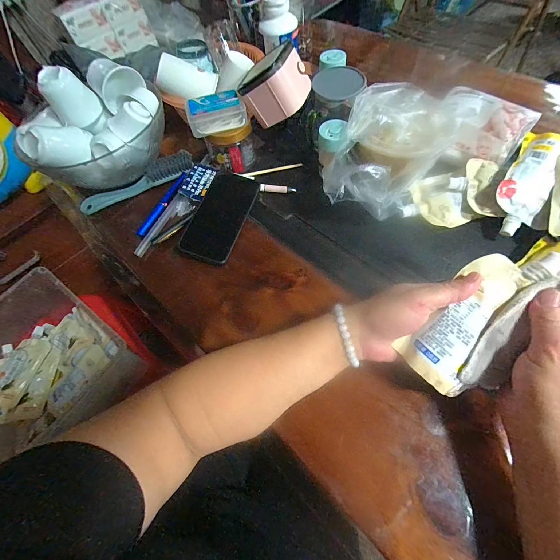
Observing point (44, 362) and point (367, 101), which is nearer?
point (367, 101)

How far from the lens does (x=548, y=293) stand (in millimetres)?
228

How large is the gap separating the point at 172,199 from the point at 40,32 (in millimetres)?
1155

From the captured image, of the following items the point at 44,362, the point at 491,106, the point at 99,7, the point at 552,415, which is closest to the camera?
the point at 552,415

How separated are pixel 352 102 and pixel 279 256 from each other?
10.30 inches

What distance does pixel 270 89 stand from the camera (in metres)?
0.396

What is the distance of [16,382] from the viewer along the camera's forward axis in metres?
0.478

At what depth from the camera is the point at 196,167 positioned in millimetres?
465

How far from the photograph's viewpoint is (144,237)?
0.419 meters

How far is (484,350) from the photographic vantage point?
24.3cm

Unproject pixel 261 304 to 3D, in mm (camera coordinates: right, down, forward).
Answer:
(-24, 33, 362)

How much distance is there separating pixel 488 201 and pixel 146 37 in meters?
1.286

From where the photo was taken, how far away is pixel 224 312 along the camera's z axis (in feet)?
1.184

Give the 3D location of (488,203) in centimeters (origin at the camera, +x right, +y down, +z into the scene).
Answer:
(29.3, -10.7, 38.5)

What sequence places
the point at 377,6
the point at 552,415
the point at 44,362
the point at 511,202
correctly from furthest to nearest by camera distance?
the point at 377,6
the point at 44,362
the point at 511,202
the point at 552,415

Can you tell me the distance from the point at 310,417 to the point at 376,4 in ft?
7.127

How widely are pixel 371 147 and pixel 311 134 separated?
11.6cm

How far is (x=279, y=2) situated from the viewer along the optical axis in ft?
1.574

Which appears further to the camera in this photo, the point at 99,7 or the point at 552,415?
the point at 99,7

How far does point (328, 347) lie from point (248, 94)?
38.9 centimetres

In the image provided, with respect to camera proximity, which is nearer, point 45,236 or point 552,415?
point 552,415

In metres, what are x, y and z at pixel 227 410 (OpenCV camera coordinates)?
(-0.048, 0.120, 0.249)

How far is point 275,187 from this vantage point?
1.526 ft
